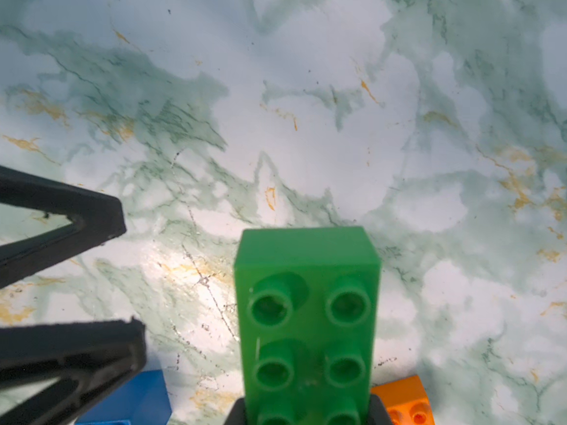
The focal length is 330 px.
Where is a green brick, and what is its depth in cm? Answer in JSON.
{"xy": [305, 271], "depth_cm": 7.0}
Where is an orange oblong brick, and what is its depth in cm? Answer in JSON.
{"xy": [403, 395], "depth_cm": 19.3}
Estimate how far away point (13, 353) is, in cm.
6.6
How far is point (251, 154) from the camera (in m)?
0.18
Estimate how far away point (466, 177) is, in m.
0.18
